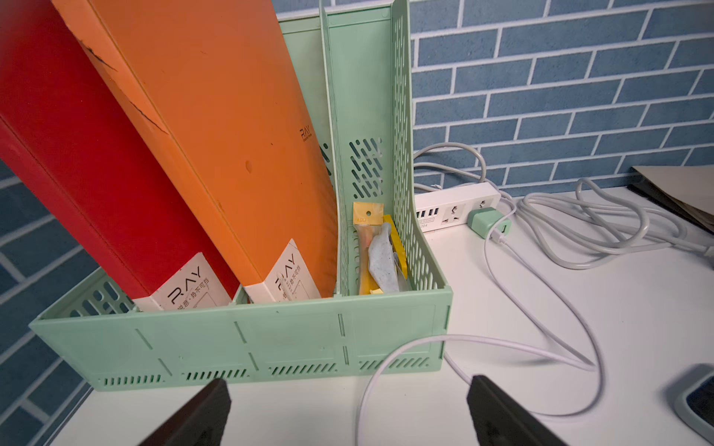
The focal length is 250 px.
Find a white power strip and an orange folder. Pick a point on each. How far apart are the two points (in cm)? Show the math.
White power strip: pixel (444, 206), depth ≈ 37.9 cm
Orange folder: pixel (192, 62), depth ≈ 16.2 cm
Difference across the image ≈ 25.5 cm
Depth difference = 37.9 - 16.2 = 21.7 cm
Straight-line distance = √(difference across the image² + depth difference²) = √(25.5² + 21.7²) = 33.5 cm
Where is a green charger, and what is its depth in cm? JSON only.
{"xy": [482, 219], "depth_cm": 37.5}
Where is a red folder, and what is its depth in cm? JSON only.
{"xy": [73, 147], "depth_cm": 15.8}
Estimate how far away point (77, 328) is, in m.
0.197
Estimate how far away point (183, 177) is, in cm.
15.3
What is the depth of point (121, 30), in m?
0.126
